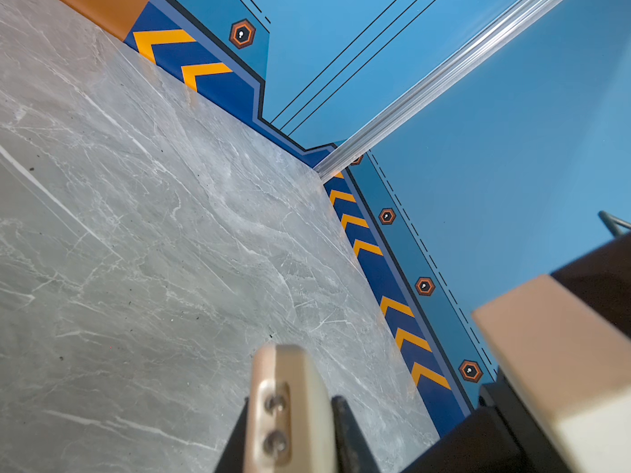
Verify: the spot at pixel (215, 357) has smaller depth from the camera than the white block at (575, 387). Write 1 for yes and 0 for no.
0
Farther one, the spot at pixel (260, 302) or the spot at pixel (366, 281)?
The spot at pixel (366, 281).
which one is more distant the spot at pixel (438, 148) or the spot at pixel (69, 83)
The spot at pixel (438, 148).
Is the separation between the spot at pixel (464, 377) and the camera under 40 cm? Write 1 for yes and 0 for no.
0
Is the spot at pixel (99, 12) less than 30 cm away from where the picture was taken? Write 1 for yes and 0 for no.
0
